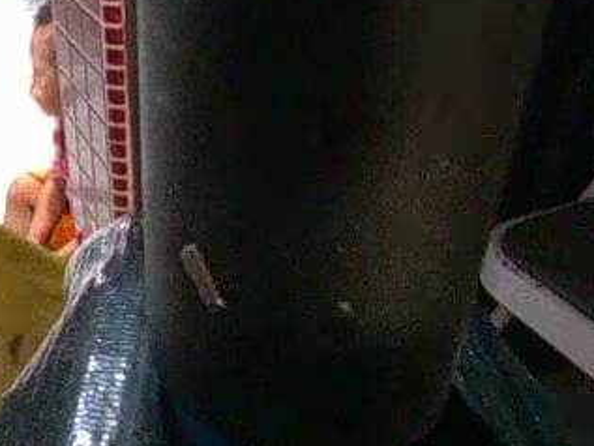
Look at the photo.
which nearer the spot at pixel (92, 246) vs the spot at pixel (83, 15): The spot at pixel (92, 246)
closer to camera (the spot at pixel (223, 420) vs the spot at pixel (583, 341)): The spot at pixel (223, 420)
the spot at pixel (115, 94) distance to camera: 0.688 m
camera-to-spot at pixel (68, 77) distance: 0.814 m
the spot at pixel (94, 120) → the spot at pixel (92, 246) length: 0.712 m
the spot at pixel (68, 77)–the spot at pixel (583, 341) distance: 0.579 m
